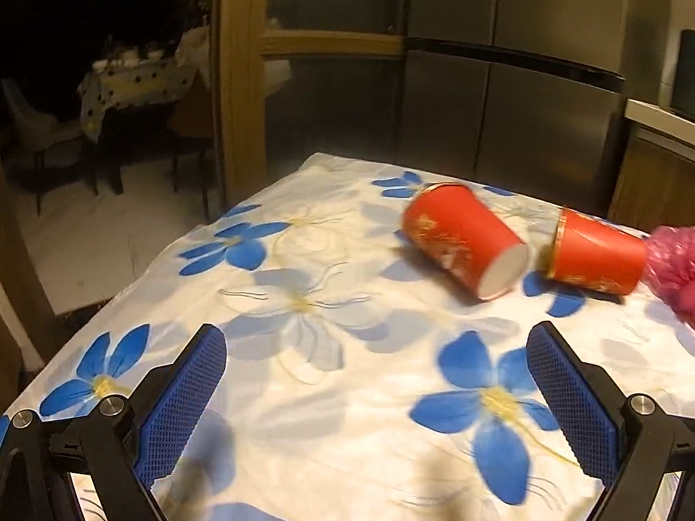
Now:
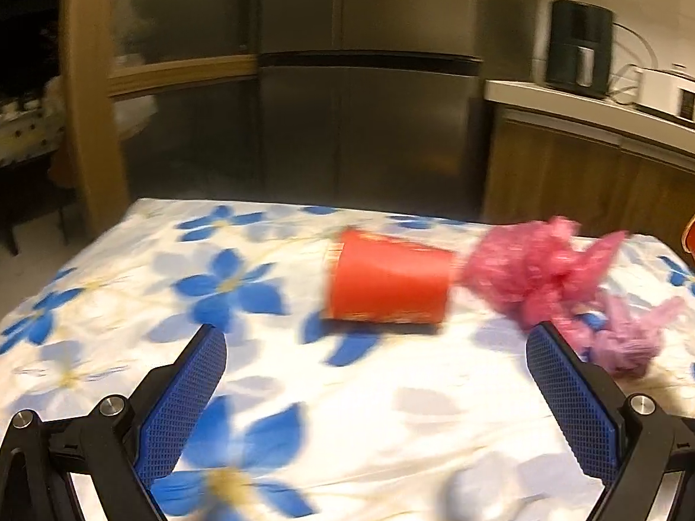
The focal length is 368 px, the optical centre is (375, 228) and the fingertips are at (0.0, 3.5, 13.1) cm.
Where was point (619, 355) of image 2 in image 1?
out of view
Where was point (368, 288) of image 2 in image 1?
[584, 256]
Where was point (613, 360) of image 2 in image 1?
out of view
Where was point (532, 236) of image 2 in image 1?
[691, 238]
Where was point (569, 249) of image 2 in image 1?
out of view
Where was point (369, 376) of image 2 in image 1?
[582, 327]
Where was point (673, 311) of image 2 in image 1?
out of view
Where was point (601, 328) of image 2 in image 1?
out of view
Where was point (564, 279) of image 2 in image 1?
out of view
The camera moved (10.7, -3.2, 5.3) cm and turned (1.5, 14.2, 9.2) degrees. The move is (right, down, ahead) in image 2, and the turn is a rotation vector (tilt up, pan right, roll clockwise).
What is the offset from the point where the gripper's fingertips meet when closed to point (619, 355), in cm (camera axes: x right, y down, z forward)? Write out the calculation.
Match in image 1: out of view, so can't triangulate
Depth by eye ≈ 19.4 cm
Right of the camera ≈ 16.2 cm
Down from the camera ≈ 8.4 cm
From the fingertips = (right, down, depth) - fingertips = (16.2, 8.4, 19.4) - (0.0, 3.5, 13.1) = (16.2, 4.9, 6.3) cm
Between the fingers? no
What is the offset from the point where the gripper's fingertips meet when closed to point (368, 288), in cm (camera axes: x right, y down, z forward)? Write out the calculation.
Match in image 1: (584, 256)
Lens distortion: too large to triangulate
Depth by eye ≈ 23.8 cm
Right of the camera = (x - centre x) * depth / focal length = (368 - 375) * 23.8 / 368 = -0.5 cm
Down from the camera = (y - centre y) * depth / focal length = (288 - 228) * 23.8 / 368 = 3.9 cm
From the fingertips = (right, down, depth) - fingertips = (-0.5, 3.9, 23.8) - (0.0, 3.5, 13.1) = (-0.5, 0.4, 10.7) cm
Between the fingers? no
